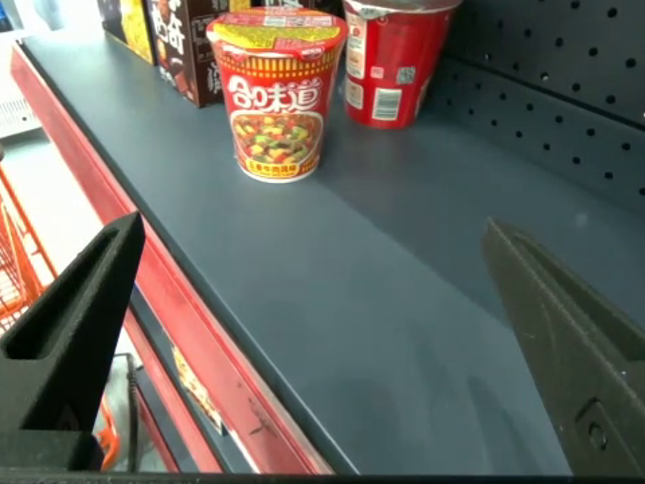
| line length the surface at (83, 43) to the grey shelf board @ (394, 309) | 53.1 cm |
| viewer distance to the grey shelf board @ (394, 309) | 27.1 cm |
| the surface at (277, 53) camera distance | 27.7 cm |
